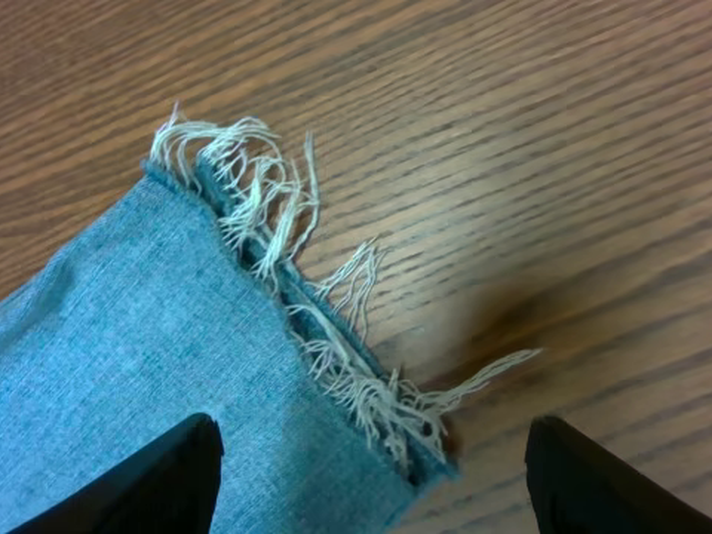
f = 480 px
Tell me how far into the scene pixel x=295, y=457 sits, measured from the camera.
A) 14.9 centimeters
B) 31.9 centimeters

A

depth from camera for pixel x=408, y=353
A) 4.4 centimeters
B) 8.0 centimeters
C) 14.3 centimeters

C

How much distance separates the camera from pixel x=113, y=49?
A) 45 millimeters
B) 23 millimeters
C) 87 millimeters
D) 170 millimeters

D

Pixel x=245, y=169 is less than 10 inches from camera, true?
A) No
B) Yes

B

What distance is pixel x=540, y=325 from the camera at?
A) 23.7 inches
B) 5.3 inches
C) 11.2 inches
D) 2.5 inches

B

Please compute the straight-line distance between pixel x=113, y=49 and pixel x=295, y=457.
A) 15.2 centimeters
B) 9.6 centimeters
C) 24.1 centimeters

A

